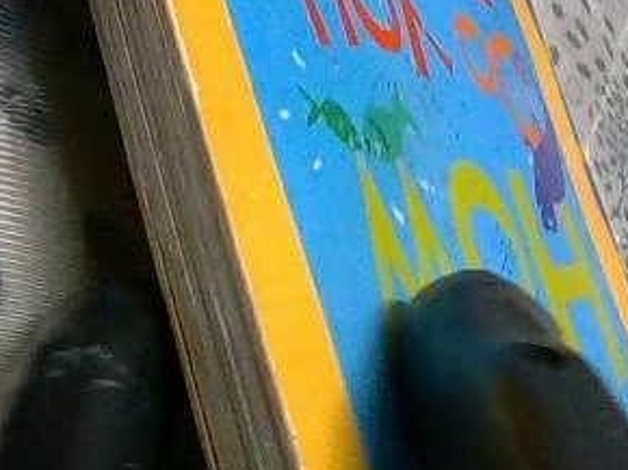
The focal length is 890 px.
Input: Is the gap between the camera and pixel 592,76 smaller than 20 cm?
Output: Nope.
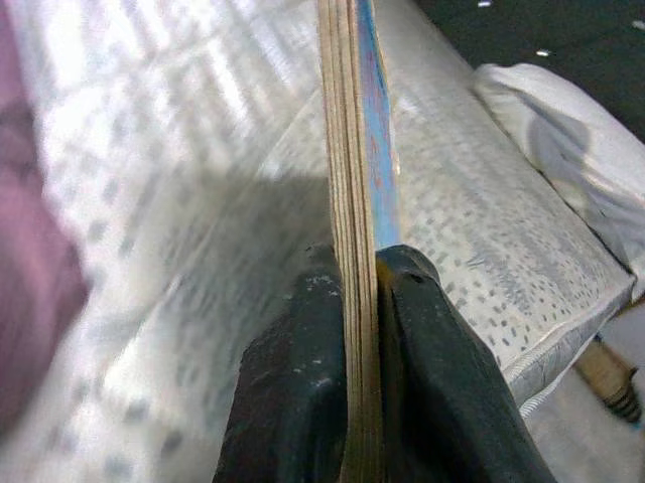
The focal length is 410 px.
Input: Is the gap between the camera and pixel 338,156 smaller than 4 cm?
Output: Nope.
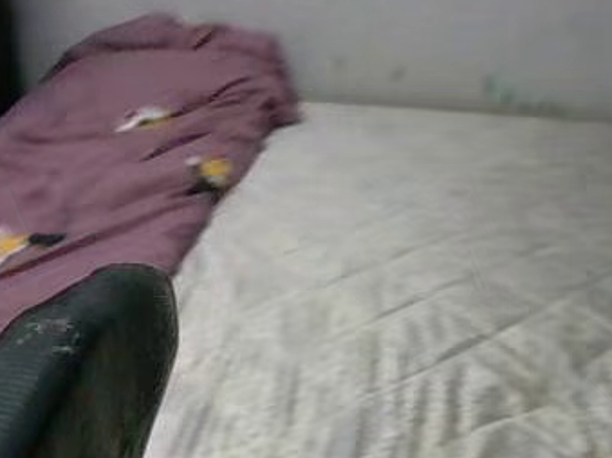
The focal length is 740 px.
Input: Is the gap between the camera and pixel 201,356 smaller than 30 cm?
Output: Nope.
